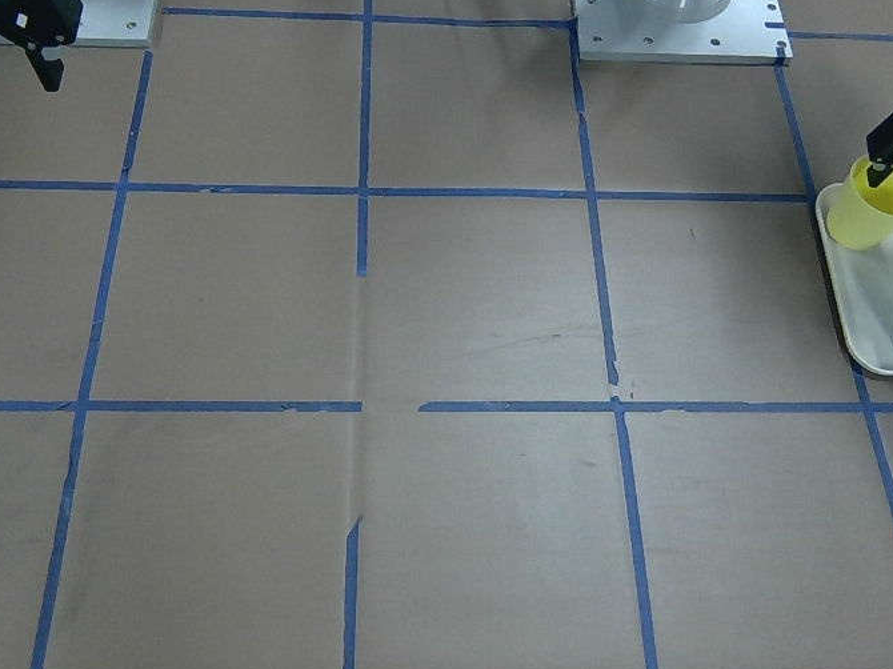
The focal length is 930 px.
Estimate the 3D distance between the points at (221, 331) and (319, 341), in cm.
9.4
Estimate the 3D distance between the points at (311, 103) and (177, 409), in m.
0.374
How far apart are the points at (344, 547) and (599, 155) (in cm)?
48.9
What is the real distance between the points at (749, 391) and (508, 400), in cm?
23.0
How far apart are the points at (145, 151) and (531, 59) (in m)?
0.443
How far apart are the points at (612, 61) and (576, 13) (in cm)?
7.3
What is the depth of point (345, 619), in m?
0.762
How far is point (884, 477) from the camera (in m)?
0.839
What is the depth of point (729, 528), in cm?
81.3
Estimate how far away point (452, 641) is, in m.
0.761
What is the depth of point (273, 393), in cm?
85.9
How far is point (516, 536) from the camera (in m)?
0.801
